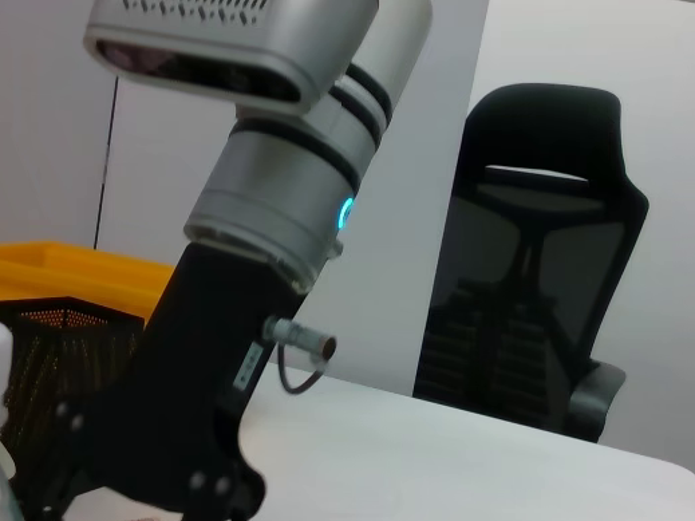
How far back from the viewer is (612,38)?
234.3 centimetres

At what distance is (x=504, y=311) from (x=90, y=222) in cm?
107.9

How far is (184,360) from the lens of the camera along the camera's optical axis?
0.295 meters

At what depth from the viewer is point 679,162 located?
2.378 m

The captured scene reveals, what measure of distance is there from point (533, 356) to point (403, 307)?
0.904m

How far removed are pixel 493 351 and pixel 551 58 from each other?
99.9 cm

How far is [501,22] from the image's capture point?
2369mm

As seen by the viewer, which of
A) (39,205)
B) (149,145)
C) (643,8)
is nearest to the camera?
(39,205)

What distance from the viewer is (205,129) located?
3.041 ft

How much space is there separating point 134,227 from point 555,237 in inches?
42.97

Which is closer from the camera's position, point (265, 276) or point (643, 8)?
point (265, 276)

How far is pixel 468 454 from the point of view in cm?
70.4

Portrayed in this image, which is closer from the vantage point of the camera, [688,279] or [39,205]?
[39,205]

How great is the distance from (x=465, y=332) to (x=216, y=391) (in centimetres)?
155.6

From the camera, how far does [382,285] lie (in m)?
0.913

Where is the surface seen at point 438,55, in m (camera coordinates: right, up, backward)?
(0.097, 0.219, -0.886)

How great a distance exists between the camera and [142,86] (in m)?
0.929

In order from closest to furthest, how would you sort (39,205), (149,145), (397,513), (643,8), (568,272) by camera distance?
1. (397,513)
2. (39,205)
3. (149,145)
4. (568,272)
5. (643,8)

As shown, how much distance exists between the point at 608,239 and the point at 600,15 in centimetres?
89.1

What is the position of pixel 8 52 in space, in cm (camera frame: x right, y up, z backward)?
(-30.7, 18.8, -74.2)

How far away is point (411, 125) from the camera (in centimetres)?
89.5

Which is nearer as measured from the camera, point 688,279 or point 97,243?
point 97,243

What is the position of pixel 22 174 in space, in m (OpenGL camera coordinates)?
(-0.316, 0.083, -0.792)
